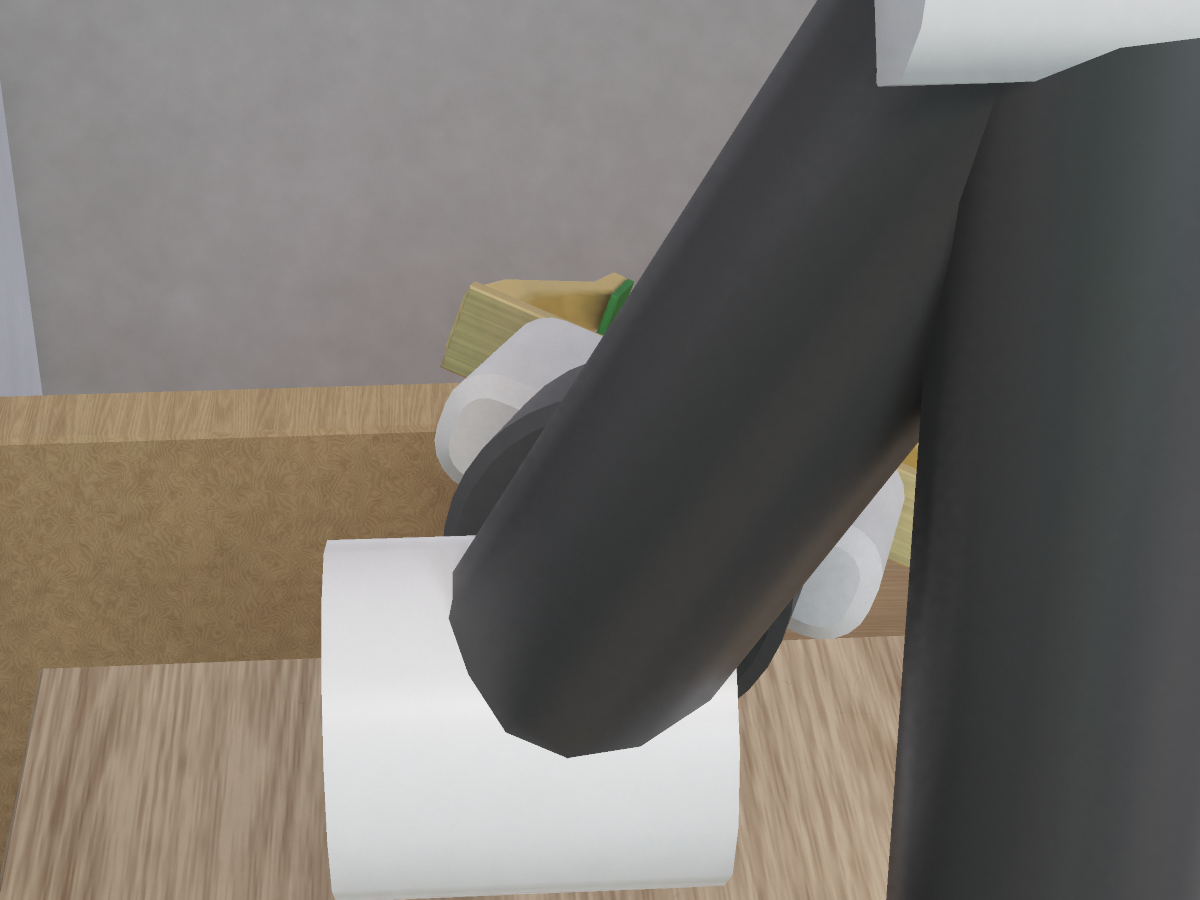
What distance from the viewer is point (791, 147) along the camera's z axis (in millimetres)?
281

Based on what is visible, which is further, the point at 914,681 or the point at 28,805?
the point at 28,805

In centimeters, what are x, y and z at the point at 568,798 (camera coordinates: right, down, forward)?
(-0.5, 5.1, 34.9)

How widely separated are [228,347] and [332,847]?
227.8cm

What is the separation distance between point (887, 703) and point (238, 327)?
1645mm

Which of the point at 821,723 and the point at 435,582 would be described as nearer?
the point at 435,582

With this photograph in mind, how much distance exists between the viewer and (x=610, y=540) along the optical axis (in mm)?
319

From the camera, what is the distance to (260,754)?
1003mm

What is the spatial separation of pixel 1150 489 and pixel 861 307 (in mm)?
40

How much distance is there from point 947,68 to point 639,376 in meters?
0.072

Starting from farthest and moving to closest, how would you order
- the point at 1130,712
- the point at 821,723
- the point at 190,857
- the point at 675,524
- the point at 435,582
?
the point at 821,723, the point at 190,857, the point at 435,582, the point at 675,524, the point at 1130,712

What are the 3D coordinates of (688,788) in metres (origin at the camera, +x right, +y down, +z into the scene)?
(0.013, 0.050, 0.350)

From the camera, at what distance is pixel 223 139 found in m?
2.457

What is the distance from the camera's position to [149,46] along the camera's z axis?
2401 mm

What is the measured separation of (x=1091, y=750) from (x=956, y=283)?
60mm

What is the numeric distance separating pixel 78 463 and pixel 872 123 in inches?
58.34

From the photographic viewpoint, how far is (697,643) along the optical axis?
0.329 m

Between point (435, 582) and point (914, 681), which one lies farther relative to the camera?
point (435, 582)

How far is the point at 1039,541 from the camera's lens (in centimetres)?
27.8

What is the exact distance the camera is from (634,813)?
350 millimetres

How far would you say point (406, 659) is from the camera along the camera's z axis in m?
0.347

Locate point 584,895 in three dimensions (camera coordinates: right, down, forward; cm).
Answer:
(-0.6, 17.6, 93.3)

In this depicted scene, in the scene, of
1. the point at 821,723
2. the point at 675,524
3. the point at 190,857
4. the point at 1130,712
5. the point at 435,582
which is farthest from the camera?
the point at 821,723
